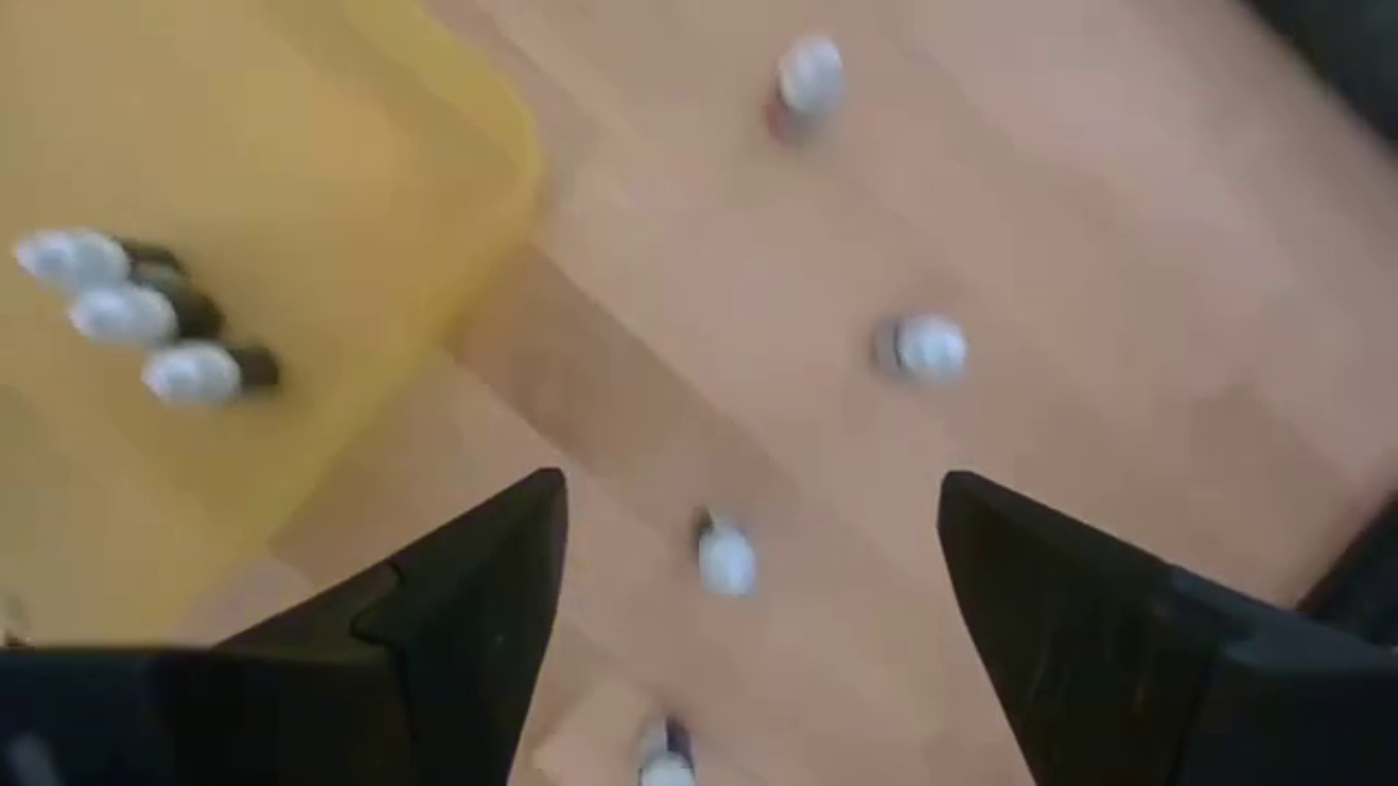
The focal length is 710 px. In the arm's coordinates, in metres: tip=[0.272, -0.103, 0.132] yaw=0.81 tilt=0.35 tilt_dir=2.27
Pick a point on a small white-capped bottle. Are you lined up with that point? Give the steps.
Small white-capped bottle: pixel (202, 372)
Spot straight below the gripper: (711, 442)
Gap right in the picture ≈ -0.149 m
Gap up in the picture ≈ 0.022 m
Picture right, in the arm's axes = (cos(yaw), sin(yaw)) = (cos(0.81), sin(0.81)) = (0.689, 0.724)
Picture up, in the arm's axes = (-sin(yaw), cos(yaw)) = (-0.724, 0.689)
Move = gap right × picture right + gap up × picture up = -0.149 × (0.689, 0.724) + 0.022 × (-0.724, 0.689) = (-0.119, -0.093) m
Goal = tip + move = (0.272, -0.103) + (-0.119, -0.093) = (0.153, -0.196) m
Length of the move = √((-0.119)² + (-0.093)²) = 0.151 m
Lined up (within 0.02 m)? 0.151 ≥ 0.02, so no
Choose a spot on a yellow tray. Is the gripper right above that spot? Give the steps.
Yellow tray: pixel (278, 134)
Spot straight below the gripper: (711, 442)
Gap right in the picture ≈ -0.147 m
Gap up in the picture ≈ 0.103 m
Picture right, in the arm's axes = (cos(yaw), sin(yaw)) = (cos(0.81), sin(0.81)) = (0.689, 0.724)
Picture up, in the arm's axes = (-sin(yaw), cos(yaw)) = (-0.724, 0.689)
Move = gap right × picture right + gap up × picture up = -0.147 × (0.689, 0.724) + 0.103 × (-0.724, 0.689) = (-0.176, -0.035) m
Goal = tip + move = (0.272, -0.103) + (-0.176, -0.035) = (0.096, -0.138) m
Length of the move = √((-0.176)² + (-0.035)²) = 0.179 m
Lined up (within 0.02 m)? 0.179 ≥ 0.02, so no
